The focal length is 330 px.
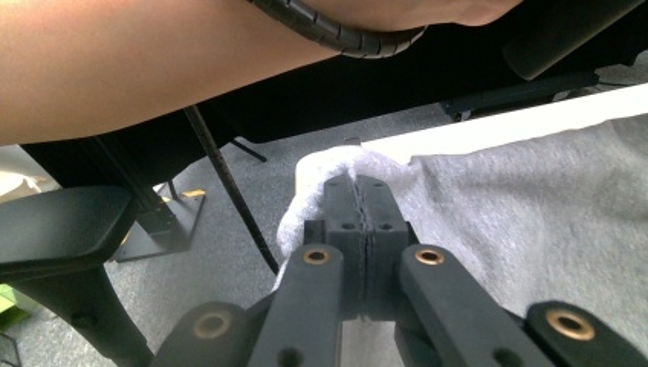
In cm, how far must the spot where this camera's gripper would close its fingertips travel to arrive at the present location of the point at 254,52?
9.1

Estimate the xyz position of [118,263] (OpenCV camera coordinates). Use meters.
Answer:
(-0.819, 0.324, 1.320)

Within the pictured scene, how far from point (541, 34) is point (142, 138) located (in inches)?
52.17

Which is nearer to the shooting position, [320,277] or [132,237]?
[320,277]

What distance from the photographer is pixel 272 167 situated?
156.2 cm

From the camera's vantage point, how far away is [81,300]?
35.0 cm

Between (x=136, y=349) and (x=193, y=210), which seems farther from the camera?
(x=193, y=210)

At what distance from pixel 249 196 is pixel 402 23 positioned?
135.0 cm

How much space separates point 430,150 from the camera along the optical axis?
376 millimetres

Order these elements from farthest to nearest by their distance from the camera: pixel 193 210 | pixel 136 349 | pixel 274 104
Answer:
1. pixel 193 210
2. pixel 274 104
3. pixel 136 349

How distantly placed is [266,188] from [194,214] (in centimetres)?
32.4

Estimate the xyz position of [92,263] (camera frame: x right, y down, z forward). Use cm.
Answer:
(-18.7, 6.6, 26.7)

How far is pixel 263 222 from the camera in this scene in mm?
1304

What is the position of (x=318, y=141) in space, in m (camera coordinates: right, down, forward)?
(-0.023, -0.203, 1.632)

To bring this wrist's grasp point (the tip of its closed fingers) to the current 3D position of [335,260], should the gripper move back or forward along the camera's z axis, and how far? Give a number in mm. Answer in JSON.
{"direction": "back", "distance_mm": 43}

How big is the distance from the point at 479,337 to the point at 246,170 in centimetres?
158.9

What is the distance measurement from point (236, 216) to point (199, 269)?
262 millimetres

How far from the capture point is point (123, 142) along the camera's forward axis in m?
1.177

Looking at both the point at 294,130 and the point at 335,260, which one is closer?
the point at 335,260

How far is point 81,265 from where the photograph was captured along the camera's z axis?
0.264 metres

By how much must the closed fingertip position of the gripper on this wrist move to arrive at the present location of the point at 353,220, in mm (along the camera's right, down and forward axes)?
(-1, 3, -26)

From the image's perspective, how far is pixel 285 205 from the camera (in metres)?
1.349

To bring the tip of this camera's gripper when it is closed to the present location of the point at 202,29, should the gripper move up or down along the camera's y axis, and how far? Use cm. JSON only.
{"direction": "up", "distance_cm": 7.4}

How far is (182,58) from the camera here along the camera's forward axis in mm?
154

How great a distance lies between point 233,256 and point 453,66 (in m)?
1.007

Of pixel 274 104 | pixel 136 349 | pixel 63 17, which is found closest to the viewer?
pixel 63 17

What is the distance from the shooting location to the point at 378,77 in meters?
1.145
